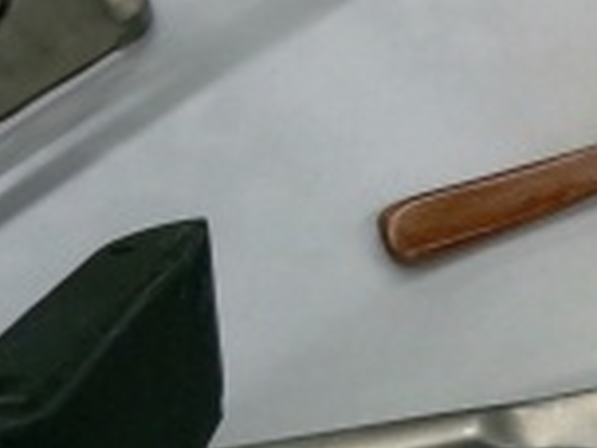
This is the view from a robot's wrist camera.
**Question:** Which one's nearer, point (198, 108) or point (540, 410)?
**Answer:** point (540, 410)

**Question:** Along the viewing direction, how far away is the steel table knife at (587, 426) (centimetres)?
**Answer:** 17.2

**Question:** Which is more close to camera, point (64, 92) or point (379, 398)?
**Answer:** point (379, 398)

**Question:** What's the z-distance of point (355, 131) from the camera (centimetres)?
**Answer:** 22.1

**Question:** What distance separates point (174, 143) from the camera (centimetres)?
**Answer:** 22.3

